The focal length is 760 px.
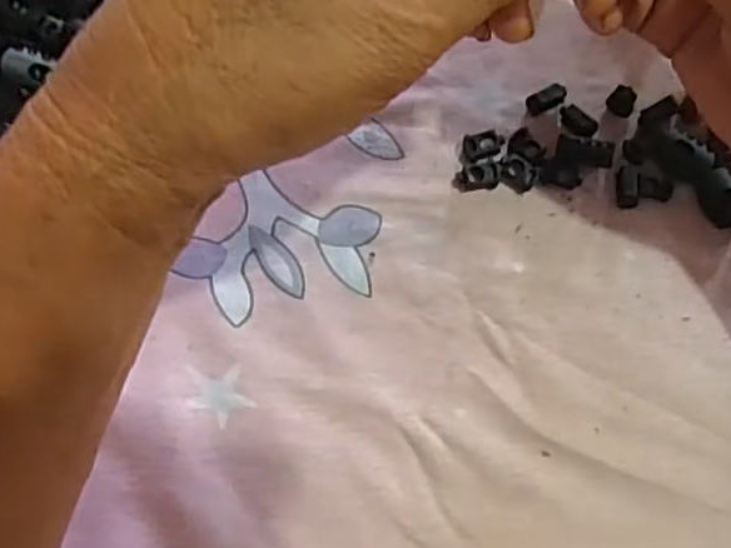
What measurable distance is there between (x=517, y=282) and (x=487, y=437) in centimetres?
6.1

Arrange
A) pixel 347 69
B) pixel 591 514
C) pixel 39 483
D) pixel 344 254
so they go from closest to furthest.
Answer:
pixel 347 69
pixel 39 483
pixel 591 514
pixel 344 254

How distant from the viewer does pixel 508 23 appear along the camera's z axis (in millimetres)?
213

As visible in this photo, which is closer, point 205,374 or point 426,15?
point 426,15

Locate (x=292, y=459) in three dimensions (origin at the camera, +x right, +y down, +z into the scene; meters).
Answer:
(-0.026, 0.070, 0.287)

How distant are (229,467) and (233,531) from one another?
0.024 meters

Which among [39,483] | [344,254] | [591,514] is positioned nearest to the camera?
[39,483]

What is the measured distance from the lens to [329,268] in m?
0.297

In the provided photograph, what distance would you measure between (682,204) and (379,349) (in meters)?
0.130

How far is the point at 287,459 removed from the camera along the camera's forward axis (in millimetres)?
287

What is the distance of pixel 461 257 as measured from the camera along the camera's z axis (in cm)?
29.1

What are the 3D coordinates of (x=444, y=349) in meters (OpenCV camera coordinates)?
(0.031, 0.029, 0.287)

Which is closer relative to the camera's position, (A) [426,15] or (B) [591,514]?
(A) [426,15]

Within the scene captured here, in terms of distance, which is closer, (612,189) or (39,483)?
(39,483)

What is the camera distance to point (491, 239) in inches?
11.49

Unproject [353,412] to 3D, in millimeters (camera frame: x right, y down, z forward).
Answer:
(-4, 53, 287)

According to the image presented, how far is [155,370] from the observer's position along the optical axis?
0.972ft

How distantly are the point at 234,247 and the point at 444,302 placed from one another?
8.3 centimetres

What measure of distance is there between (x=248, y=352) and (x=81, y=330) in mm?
104

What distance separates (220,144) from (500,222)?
0.481 feet

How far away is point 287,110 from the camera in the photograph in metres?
0.172

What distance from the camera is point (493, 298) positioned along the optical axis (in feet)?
0.945

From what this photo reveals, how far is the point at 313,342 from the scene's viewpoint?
29.3cm
